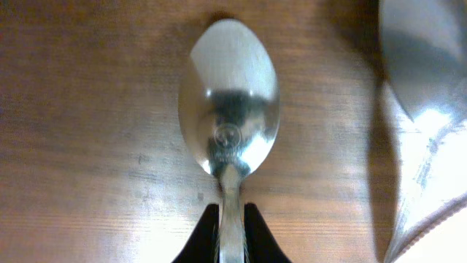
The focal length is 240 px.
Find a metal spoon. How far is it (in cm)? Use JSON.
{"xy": [229, 88], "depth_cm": 6.9}
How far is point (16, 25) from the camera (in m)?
0.071
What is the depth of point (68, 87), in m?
0.080
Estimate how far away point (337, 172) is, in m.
0.092
